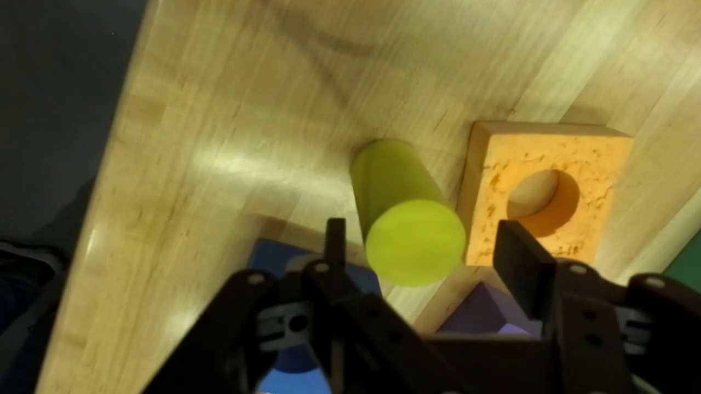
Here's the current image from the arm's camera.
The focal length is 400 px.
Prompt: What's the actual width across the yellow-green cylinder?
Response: 1.4 inches

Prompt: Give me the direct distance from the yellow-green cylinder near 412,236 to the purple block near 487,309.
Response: 4.7 inches

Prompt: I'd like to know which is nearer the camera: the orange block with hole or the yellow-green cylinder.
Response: the yellow-green cylinder

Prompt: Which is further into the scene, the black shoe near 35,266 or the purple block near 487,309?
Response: the black shoe

